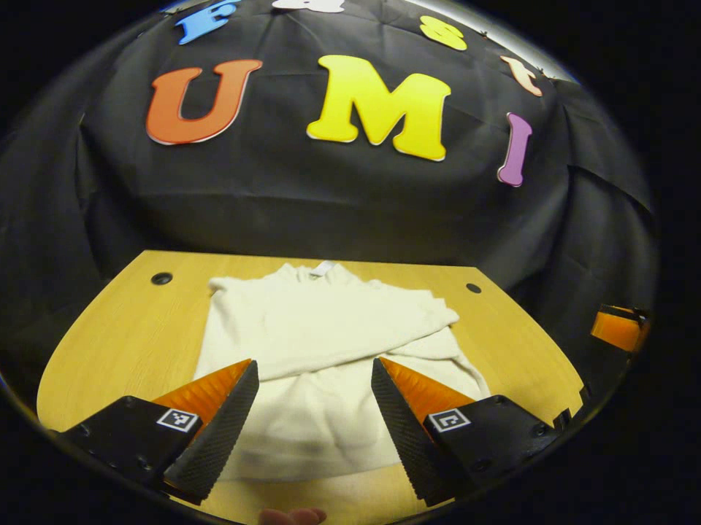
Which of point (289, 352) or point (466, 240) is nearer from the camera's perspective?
point (289, 352)

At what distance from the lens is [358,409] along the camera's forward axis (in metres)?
0.228

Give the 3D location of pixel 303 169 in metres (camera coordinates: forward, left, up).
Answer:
(0.481, 0.100, 0.239)

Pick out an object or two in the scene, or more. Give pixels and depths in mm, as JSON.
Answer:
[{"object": "black cloth wall", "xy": [265, 204], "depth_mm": 507}, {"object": "collar", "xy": [323, 267], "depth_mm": 571}, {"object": "wooden table", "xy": [133, 335], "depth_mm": 232}, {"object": "cream garment", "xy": [323, 343], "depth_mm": 322}]

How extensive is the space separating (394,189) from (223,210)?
423mm

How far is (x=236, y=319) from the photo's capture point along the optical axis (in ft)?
1.040

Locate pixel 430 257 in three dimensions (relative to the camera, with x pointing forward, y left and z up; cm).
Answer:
(68.7, -24.6, 1.7)

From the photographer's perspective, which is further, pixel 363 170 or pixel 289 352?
pixel 363 170

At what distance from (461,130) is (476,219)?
0.992 feet

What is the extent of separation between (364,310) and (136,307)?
0.436 m

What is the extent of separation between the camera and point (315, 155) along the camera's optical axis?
1.535 feet

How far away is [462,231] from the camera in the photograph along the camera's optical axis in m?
0.649

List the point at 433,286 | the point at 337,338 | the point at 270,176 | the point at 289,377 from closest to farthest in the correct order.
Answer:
the point at 289,377 < the point at 337,338 < the point at 270,176 < the point at 433,286

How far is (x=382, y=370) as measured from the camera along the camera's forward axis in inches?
5.13

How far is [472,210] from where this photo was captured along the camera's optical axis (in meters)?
0.609

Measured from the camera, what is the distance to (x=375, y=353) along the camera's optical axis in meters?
0.319

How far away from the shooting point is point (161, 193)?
425mm

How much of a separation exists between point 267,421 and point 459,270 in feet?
2.304
